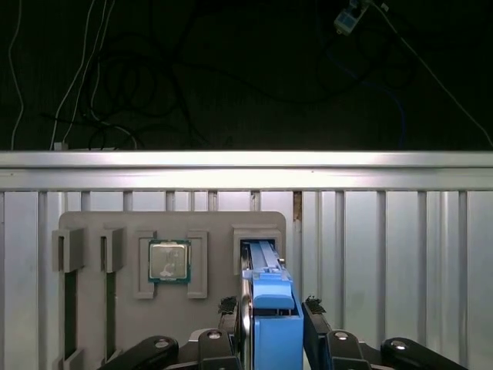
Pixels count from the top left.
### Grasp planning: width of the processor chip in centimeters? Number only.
3.5

